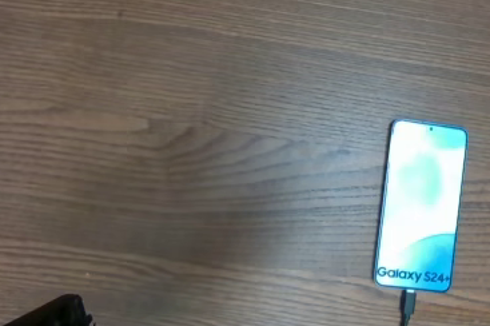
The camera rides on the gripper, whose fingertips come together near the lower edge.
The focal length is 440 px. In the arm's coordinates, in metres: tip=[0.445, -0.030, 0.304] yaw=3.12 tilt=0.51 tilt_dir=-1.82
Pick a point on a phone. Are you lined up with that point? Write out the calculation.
Phone: pixel (426, 152)
Where the gripper would land: (255, 218)
Error right in the picture ~ 0.161 m
Error up in the picture ~ 0.062 m
Picture right, in the arm's axes = (cos(yaw), sin(yaw)) = (cos(3.12), sin(3.12)) = (-1.000, 0.022)
Picture up, in the arm's axes = (-sin(yaw), cos(yaw)) = (-0.022, -1.000)
Move = error right * picture right + error up * picture up = 0.161 * (-1.000, 0.022) + 0.062 * (-0.022, -1.000) = (-0.162, -0.058) m
Goal = tip + move = (0.445, -0.030) + (-0.162, -0.058) = (0.283, -0.088) m
Length of the move = sqrt((-0.162)**2 + (-0.058)**2) = 0.172 m
Lined up (within 0.02 m)? 0.172 >= 0.02, so no
